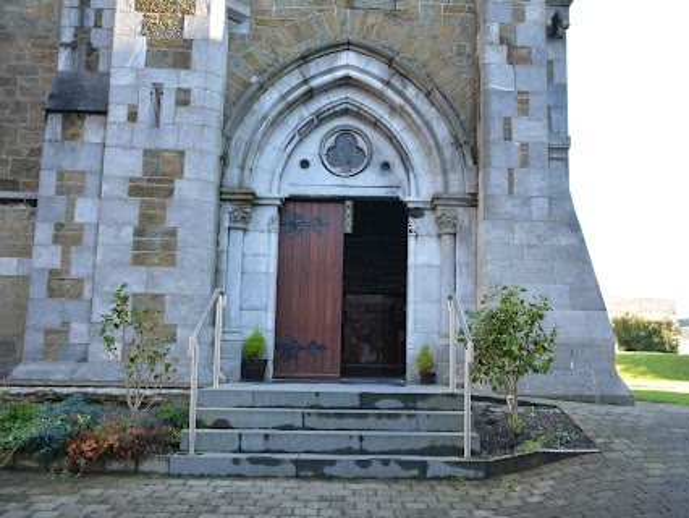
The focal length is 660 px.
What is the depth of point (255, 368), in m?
7.86
